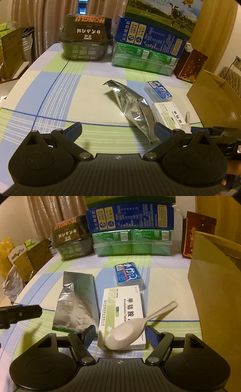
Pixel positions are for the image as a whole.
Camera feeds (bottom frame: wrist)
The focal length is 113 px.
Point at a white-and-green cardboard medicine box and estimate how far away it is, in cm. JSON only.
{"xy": [122, 316], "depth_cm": 18.0}
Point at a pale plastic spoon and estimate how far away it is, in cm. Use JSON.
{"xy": [128, 333], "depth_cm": 15.2}
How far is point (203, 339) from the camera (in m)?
0.144
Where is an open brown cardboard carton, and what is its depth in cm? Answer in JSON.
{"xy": [211, 286], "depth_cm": 13.0}
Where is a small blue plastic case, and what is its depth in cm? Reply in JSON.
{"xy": [128, 274], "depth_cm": 24.3}
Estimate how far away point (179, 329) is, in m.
0.173
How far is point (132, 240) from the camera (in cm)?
32.5
